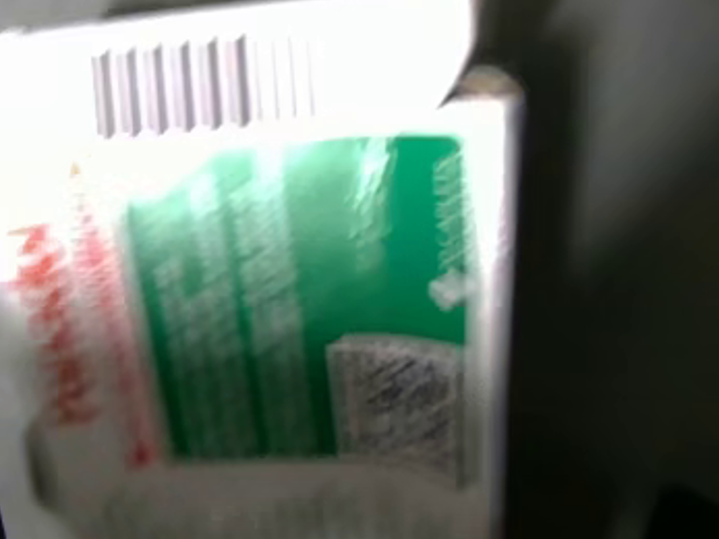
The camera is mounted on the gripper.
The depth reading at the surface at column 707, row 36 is 7.3 centimetres.
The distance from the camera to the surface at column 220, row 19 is 5.3 centimetres.
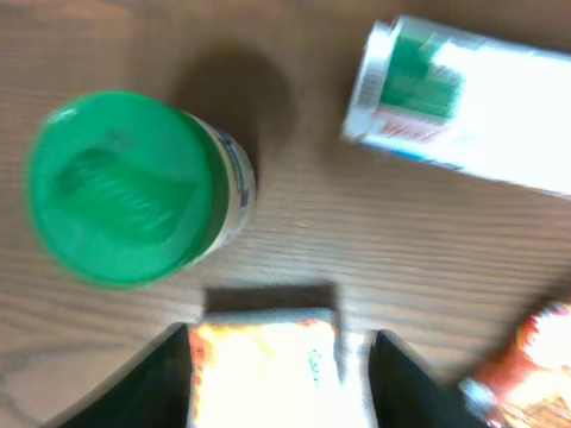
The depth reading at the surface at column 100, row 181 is 12.6 centimetres.
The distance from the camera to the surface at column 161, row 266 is 12.8 centimetres.
